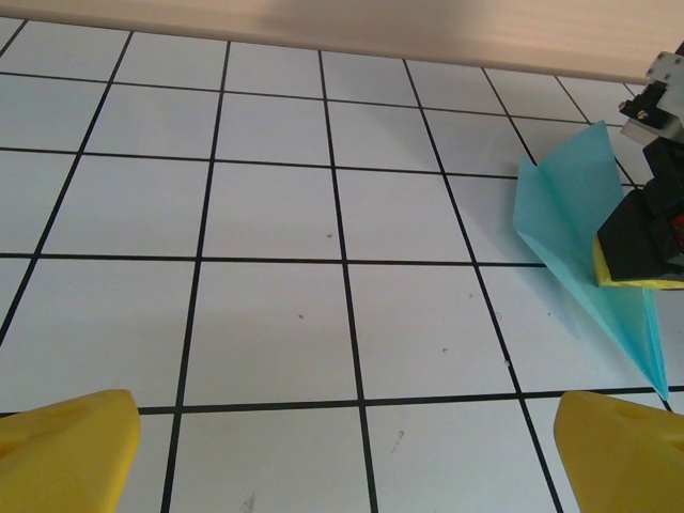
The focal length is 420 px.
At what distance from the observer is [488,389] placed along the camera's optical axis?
0.257 meters

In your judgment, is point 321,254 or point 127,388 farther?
point 321,254

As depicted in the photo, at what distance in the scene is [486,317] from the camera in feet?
0.946

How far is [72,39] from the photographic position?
41.7cm

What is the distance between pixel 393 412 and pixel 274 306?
9.7 cm

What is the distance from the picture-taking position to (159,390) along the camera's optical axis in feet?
0.745

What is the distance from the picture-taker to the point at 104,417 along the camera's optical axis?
82 mm

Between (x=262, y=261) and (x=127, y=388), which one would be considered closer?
(x=127, y=388)

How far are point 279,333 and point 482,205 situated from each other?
20.7cm

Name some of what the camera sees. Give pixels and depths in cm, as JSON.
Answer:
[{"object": "plane", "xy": [566, 214], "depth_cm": 34.2}]

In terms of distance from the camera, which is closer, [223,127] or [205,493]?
[205,493]

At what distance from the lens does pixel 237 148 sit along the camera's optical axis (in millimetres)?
355

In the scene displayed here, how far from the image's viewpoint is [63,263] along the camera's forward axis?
0.265 m

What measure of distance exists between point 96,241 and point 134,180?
61 millimetres

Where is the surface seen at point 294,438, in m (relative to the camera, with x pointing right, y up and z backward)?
(-0.024, -0.095, -0.223)

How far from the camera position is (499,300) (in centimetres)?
29.9

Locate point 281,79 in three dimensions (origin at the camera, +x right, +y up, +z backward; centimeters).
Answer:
(-6.0, 18.3, -42.9)

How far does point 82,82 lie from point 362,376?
0.359 m
